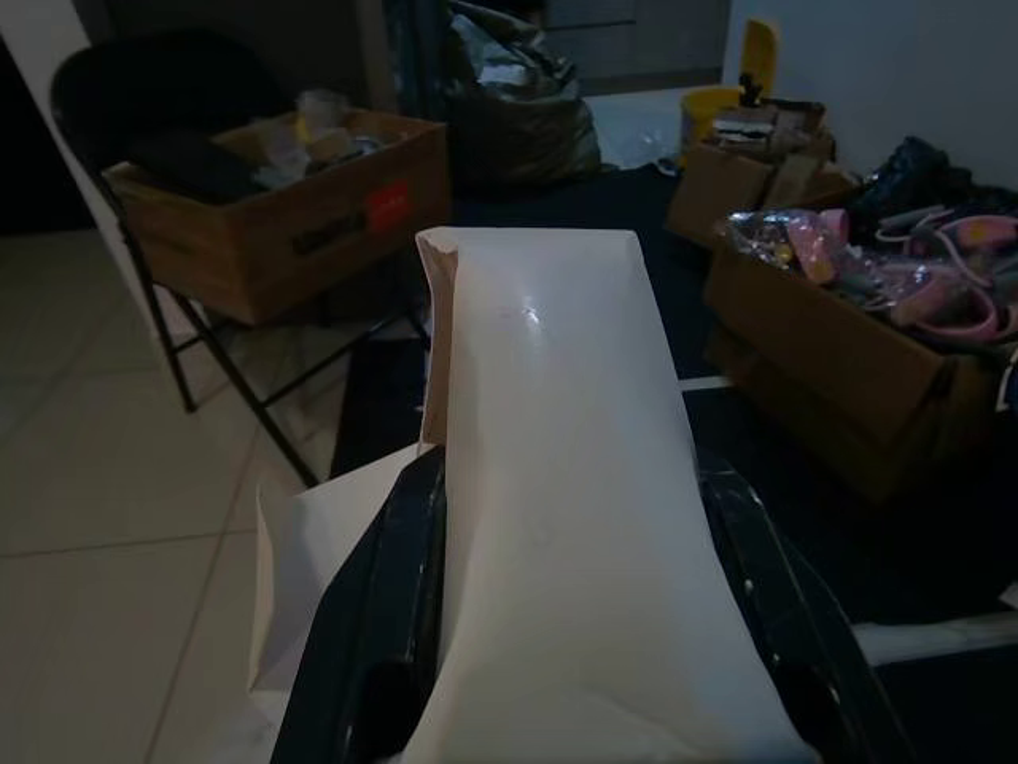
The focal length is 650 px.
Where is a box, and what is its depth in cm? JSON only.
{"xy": [263, 253], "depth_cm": 87.5}
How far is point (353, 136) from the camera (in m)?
1.157
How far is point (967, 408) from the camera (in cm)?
87.9
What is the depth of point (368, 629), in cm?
6.4
